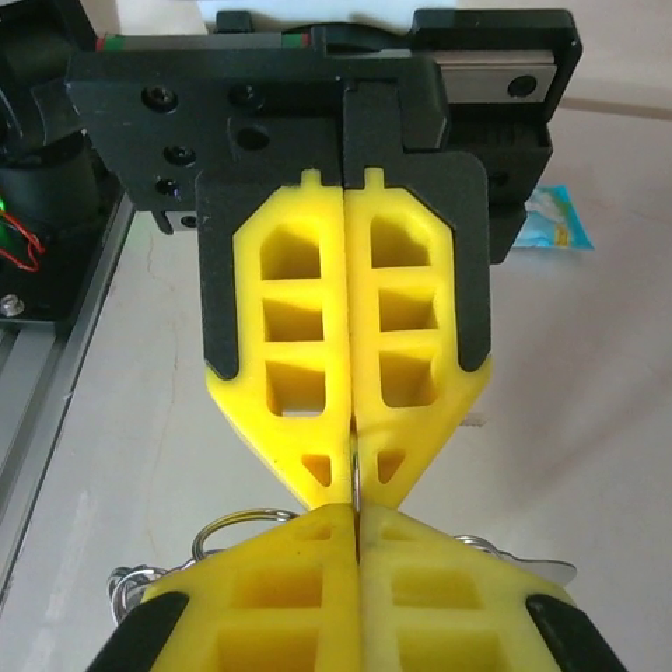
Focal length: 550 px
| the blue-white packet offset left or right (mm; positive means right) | 159 |
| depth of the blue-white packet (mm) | 443 |
